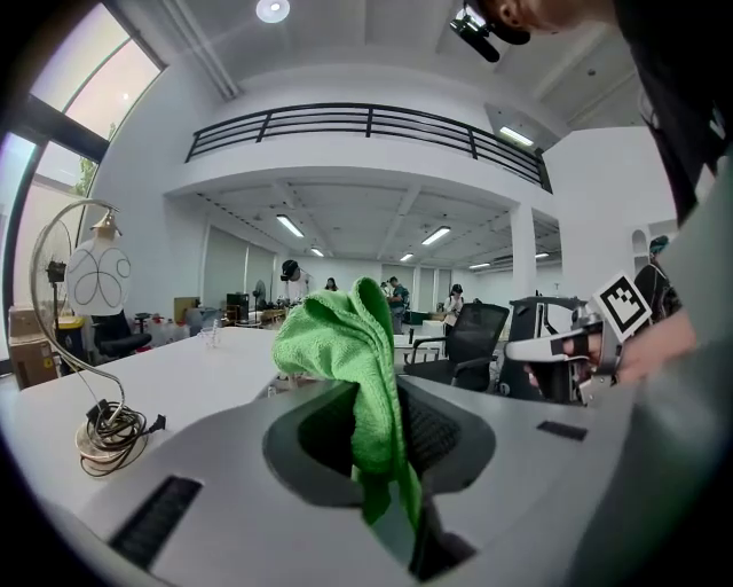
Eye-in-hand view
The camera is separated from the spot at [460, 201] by 256.0 centimetres.
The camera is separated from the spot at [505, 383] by 147.3 centimetres.
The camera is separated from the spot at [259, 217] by 279.7 centimetres.
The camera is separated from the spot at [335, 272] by 624.1 centimetres.
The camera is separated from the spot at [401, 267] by 664.6 centimetres.
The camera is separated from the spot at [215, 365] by 46.8 centimetres.
